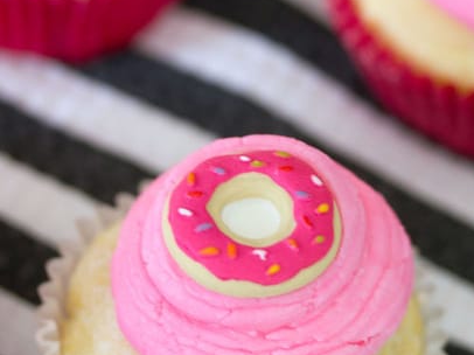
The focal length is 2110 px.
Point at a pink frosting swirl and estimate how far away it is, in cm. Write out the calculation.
Position in the image: (267, 325)
Edges: (119, 322), (411, 277)
Size in pixels = √((411 − 119)² + (322 − 277)²) = 295 px
Real size ≈ 5.0 cm
Depth = focal length × real size / size in pixels = 2110 × 5.0 / 295 = 35.8 cm
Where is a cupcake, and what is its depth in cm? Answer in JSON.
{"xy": [241, 343], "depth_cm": 35.6}
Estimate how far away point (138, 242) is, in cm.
36.7
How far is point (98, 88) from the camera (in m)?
0.475
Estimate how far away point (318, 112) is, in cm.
47.7
